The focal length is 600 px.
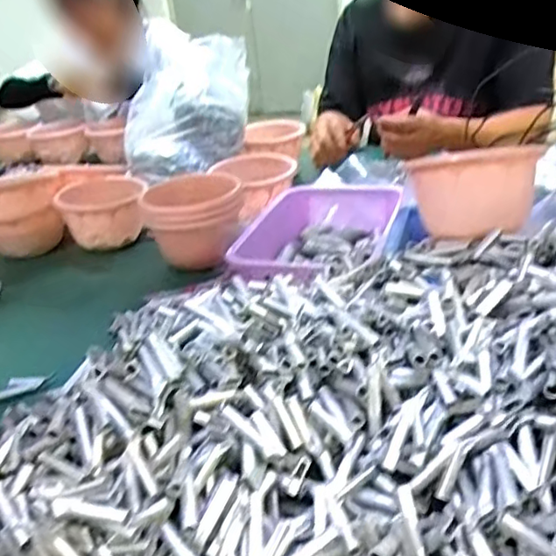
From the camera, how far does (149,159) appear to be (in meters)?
1.024

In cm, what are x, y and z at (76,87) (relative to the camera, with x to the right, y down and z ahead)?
(-50.6, -48.0, 150.0)

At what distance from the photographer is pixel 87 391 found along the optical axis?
17.58 inches

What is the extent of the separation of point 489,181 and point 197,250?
428 millimetres

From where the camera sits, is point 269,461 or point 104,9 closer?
point 269,461

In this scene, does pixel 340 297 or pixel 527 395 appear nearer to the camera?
pixel 527 395

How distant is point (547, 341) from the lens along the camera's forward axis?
43.0cm

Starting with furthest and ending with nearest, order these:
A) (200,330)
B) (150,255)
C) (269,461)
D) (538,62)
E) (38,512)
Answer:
1. (538,62)
2. (150,255)
3. (200,330)
4. (269,461)
5. (38,512)

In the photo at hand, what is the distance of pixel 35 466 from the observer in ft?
1.408

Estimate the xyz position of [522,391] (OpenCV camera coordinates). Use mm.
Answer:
(167, 78, 409)

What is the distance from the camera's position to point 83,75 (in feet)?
5.017

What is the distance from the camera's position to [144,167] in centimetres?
102.0

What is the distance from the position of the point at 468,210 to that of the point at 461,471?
0.967ft

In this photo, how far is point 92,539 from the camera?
37.7cm

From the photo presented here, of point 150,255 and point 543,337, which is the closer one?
point 543,337

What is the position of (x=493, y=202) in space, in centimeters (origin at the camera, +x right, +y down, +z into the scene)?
(21.8, -7.6, 60.4)

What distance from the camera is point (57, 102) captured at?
64.19 inches

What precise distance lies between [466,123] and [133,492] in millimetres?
770

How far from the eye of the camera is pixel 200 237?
2.846 feet

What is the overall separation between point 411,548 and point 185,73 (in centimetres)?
92.4

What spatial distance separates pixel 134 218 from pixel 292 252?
10.88 inches

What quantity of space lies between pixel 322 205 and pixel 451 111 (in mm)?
467

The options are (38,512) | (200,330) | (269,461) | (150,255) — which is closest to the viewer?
(38,512)
